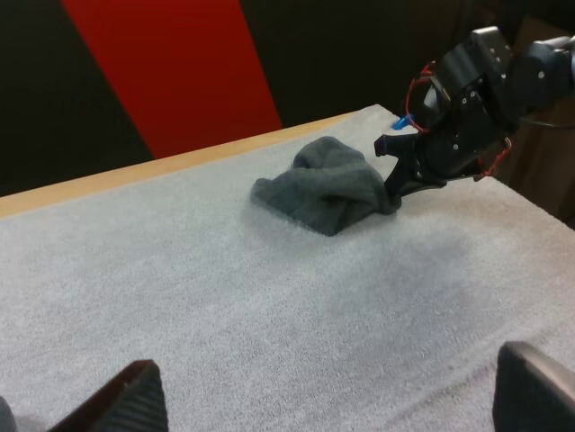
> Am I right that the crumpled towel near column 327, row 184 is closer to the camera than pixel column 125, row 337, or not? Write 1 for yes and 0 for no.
0
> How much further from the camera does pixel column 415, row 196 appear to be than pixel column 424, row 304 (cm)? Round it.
15 cm
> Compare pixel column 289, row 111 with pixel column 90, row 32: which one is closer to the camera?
Pixel column 90, row 32
